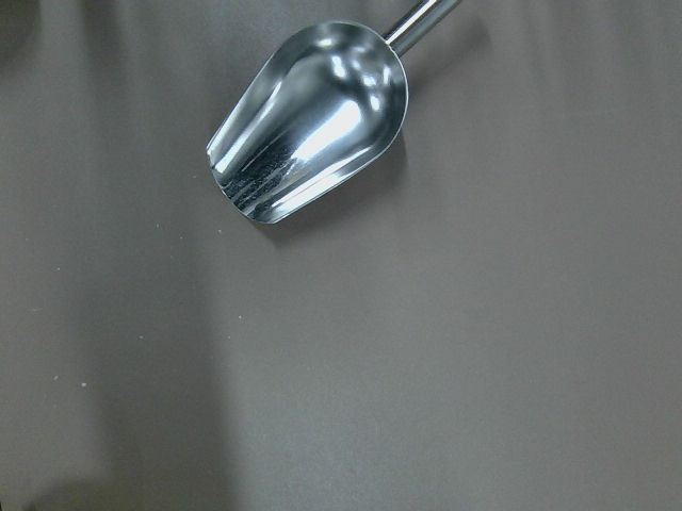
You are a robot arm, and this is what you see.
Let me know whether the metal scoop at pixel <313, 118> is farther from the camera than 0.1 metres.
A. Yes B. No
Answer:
A.
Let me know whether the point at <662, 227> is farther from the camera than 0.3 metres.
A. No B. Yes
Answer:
B.
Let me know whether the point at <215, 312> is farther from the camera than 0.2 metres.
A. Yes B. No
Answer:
A.
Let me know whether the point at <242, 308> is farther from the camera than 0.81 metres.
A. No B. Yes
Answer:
A.
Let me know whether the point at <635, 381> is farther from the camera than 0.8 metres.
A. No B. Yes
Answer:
A.
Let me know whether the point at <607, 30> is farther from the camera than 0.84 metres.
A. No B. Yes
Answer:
A.
